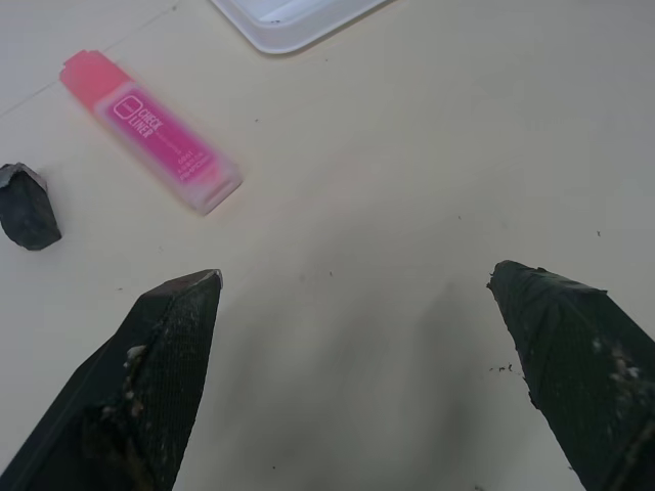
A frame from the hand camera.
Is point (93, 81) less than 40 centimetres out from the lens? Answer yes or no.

Yes

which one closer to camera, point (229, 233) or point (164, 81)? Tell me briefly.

The nearer one is point (229, 233).

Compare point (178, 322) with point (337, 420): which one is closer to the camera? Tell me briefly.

It looks like point (178, 322) is nearer.

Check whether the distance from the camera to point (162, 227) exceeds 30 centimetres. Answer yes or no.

No

